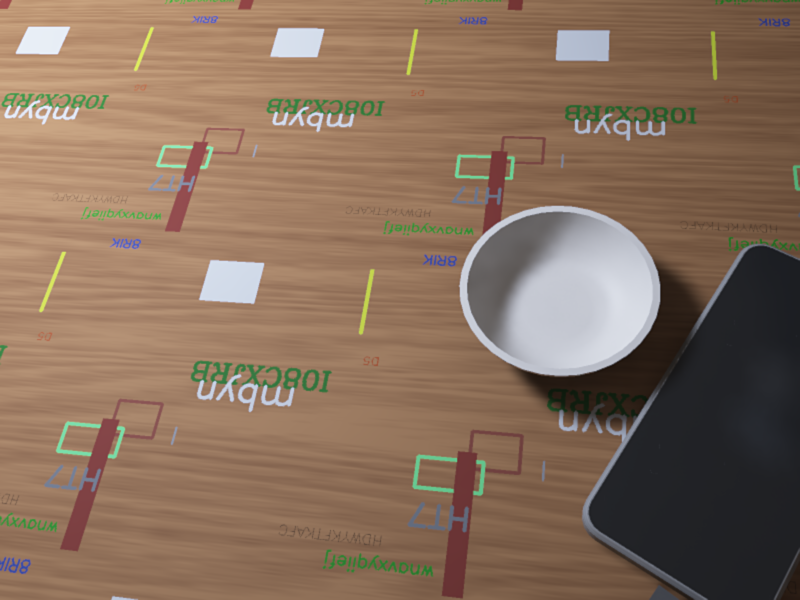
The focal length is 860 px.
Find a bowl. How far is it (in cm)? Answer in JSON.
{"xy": [559, 291], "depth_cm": 37.5}
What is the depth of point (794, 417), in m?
0.330
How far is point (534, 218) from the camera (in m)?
0.376
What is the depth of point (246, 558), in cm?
33.7
